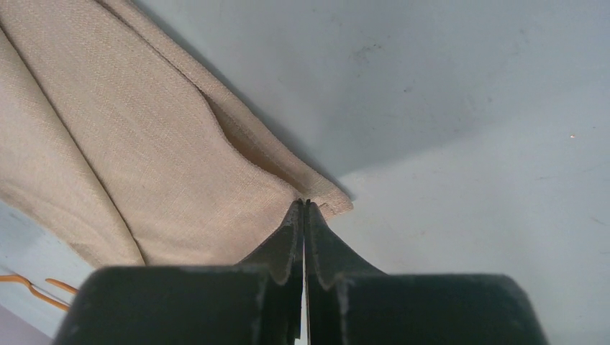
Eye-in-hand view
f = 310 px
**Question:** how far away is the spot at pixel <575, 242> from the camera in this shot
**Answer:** 0.132 m

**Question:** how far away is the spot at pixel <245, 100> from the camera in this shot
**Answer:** 0.141 m

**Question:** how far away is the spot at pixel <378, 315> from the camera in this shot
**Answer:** 0.030 m

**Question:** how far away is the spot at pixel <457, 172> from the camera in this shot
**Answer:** 0.130 m

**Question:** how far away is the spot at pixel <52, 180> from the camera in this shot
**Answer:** 0.231 m

